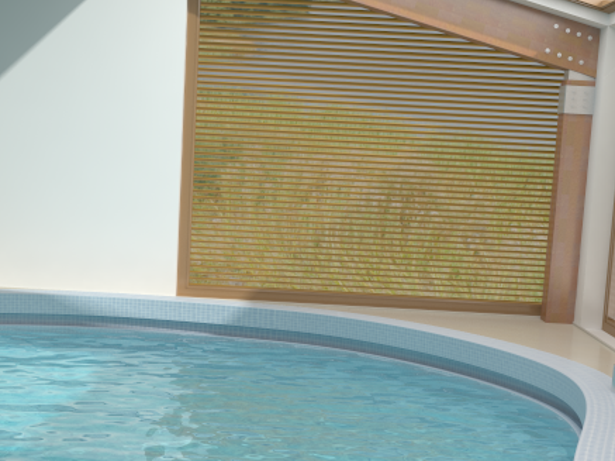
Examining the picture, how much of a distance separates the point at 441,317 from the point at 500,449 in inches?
190

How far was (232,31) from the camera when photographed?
13943 millimetres

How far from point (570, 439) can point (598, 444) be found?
1674mm

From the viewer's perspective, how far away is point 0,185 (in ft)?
44.6

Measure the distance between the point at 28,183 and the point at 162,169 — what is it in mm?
1465

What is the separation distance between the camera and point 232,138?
23.6m

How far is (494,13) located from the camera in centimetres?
1315

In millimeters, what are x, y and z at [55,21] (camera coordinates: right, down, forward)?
(-2680, -2198, 13467)

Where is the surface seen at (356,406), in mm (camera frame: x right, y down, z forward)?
(383, 1368, 9638)

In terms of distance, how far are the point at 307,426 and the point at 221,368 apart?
7.41ft

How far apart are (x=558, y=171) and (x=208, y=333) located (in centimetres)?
403

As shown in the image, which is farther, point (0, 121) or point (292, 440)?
point (0, 121)

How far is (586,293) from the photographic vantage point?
13.0m

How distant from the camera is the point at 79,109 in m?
13.5

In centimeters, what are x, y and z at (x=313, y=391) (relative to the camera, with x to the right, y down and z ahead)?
(5, 132, 1017)

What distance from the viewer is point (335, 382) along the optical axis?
417 inches

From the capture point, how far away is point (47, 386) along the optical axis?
31.9 feet

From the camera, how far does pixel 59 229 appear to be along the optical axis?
44.6 feet

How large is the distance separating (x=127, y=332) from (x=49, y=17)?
11.4 feet
